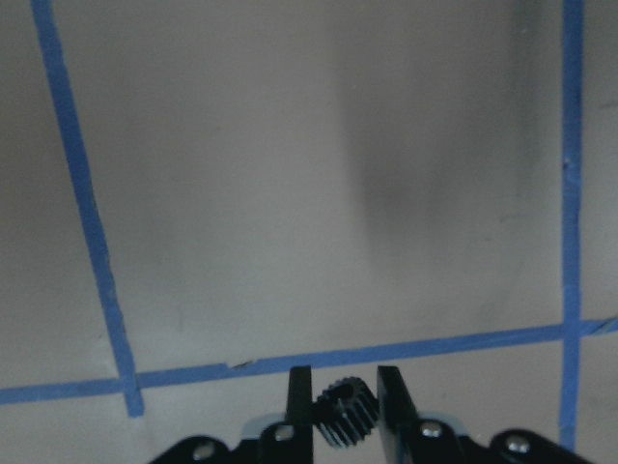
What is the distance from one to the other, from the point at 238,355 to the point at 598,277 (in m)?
0.199

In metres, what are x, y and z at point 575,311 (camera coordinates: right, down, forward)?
(0.145, 0.044, 0.246)

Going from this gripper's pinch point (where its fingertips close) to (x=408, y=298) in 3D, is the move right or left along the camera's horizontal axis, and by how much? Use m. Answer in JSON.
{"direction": "right", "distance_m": 0.041}

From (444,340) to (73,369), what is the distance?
0.670 ft

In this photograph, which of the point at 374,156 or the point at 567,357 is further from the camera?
the point at 567,357

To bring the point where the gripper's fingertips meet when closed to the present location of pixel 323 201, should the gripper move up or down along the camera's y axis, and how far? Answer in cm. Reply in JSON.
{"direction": "up", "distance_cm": 7.3}

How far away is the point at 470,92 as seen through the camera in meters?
0.216

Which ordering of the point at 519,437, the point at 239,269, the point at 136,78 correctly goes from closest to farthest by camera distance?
the point at 519,437 → the point at 136,78 → the point at 239,269

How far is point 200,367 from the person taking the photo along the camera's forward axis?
0.811ft

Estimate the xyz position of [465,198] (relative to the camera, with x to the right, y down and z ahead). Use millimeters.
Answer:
(79, -17, 229)

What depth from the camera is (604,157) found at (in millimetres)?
226

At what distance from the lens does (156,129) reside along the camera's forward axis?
216mm

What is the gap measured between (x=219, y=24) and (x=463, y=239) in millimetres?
159

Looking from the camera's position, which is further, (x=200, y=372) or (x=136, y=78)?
(x=200, y=372)

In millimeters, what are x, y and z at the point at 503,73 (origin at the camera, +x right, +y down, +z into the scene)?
(92, -76, 215)

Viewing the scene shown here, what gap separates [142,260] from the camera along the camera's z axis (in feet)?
0.761

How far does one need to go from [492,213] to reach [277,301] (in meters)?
0.121

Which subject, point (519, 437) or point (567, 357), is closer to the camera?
point (519, 437)

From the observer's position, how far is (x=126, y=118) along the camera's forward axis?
0.215 meters

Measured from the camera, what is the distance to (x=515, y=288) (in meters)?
0.241

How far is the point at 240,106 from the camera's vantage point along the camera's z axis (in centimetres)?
21.5

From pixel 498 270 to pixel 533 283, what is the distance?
0.070 ft

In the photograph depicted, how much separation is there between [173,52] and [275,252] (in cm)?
10.7

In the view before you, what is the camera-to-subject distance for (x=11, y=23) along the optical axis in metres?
0.204

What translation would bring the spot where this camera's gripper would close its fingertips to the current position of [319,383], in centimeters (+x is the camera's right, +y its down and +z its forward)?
(-0.7, 2.7, 9.1)

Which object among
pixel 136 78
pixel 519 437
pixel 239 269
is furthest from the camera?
pixel 239 269

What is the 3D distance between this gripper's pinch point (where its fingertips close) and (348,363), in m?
0.091
